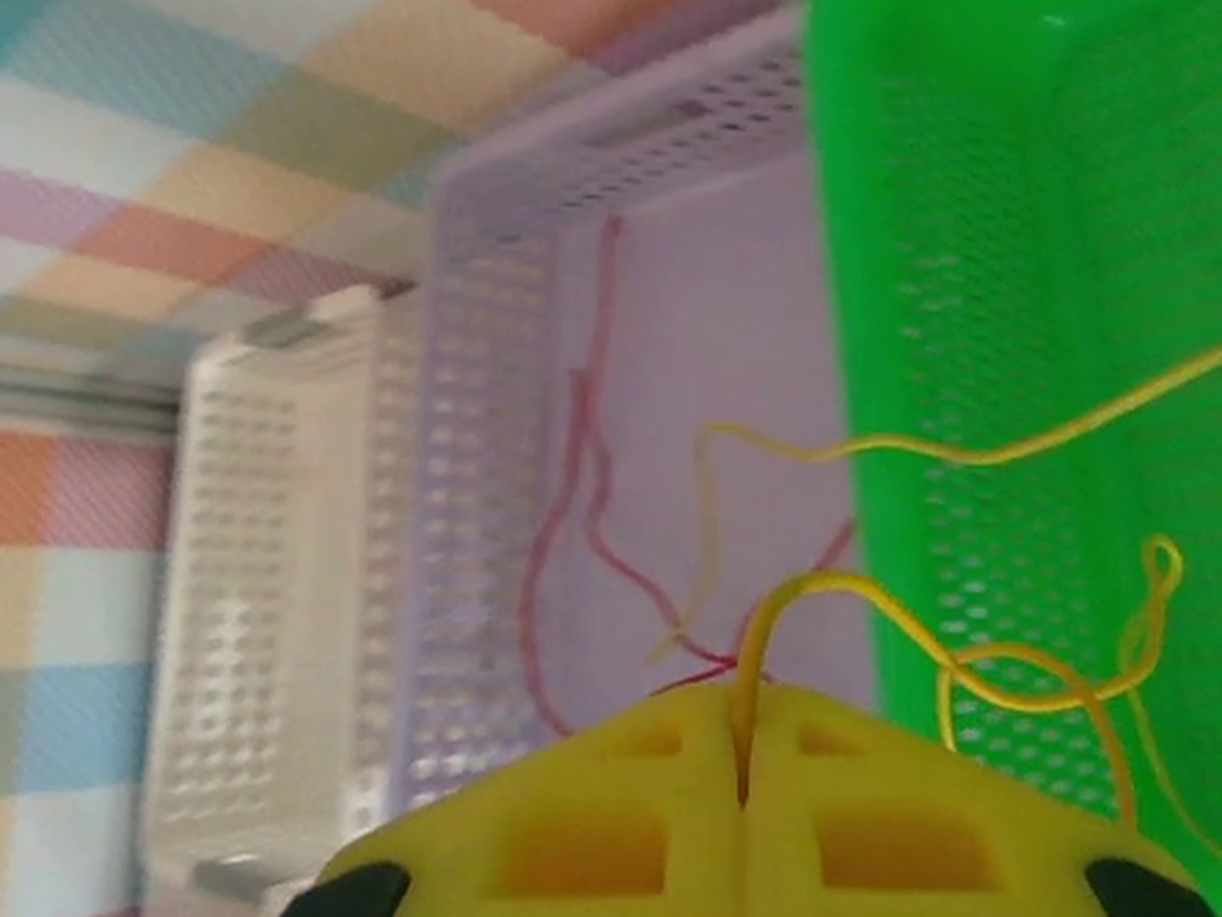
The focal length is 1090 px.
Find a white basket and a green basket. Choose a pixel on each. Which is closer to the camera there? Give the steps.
White basket: at (293, 477), depth ≈ 69.4 cm
Green basket: at (1217, 17), depth ≈ 36.2 cm
Comparison: 36.2 < 69.4
Answer: green basket
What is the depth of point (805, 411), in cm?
44.8
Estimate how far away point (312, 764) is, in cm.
63.8
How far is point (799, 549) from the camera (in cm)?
43.6
